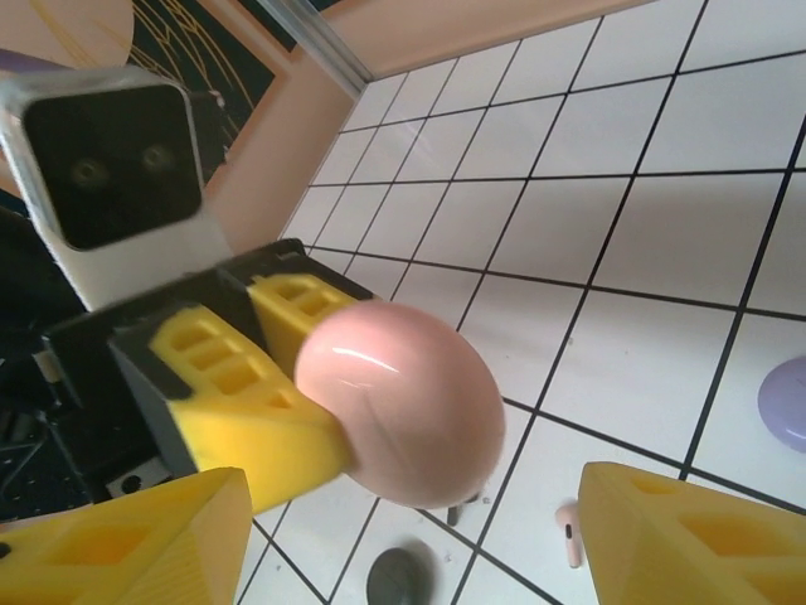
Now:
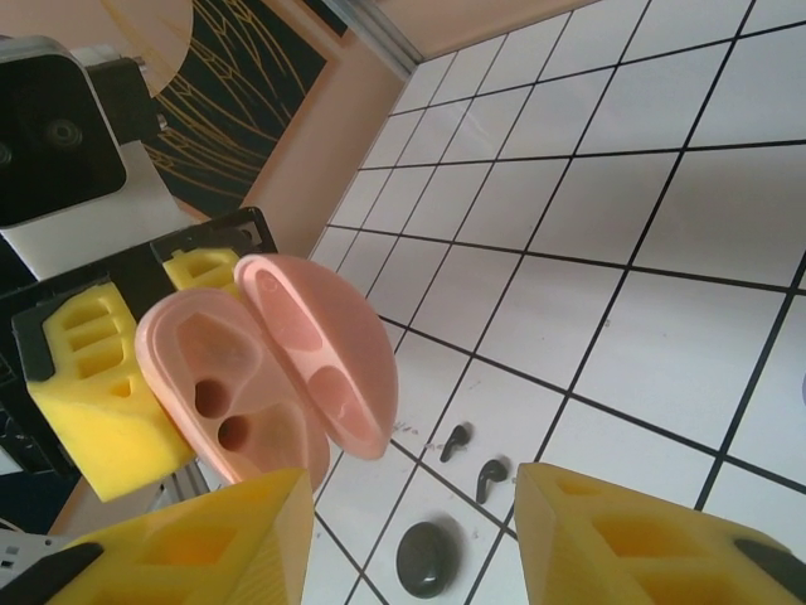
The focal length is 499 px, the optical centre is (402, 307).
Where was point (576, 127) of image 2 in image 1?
[530, 151]
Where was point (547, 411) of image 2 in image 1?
[515, 429]
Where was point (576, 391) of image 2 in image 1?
[543, 408]
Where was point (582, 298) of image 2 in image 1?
[544, 316]
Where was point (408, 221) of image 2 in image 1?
[364, 239]
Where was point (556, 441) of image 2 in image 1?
[525, 459]
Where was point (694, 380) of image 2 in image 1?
[656, 395]
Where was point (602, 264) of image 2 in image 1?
[562, 283]
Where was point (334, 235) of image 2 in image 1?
hidden
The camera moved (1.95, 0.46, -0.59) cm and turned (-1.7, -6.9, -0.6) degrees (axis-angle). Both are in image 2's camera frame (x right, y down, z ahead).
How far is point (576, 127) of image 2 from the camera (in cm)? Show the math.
Same point in image 1: (530, 151)
Lens distortion: small
With the camera's turn undone = (530, 151) rotated by (1.7, 6.9, 0.6) degrees = (600, 130)
Parallax in x = 600 - 576 = 24 px
Pixels from centre = 600 - 402 = 198 px
Depth = (focal length * move right - pixels from centre * move ahead) / parallax = (499 * 1.95 - 198 * (-0.59)) / 24 = (973.05 - (-116.82)) / 24 = 1089.87 / 24 = 45.4 cm
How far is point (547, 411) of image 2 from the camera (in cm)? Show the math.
Same point in image 1: (515, 429)
Lens distortion: small
With the camera's turn undone = (515, 429) rotated by (1.7, 6.9, 0.6) degrees = (578, 419)
Parallax in x = 578 - 547 = 31 px
Pixels from centre = 578 - 402 = 176 px
Depth = (focal length * move right - pixels from centre * move ahead) / parallax = (499 * 1.95 - 176 * (-0.59)) / 31 = (973.05 - (-103.84)) / 31 = 1076.89 / 31 = 34.7 cm
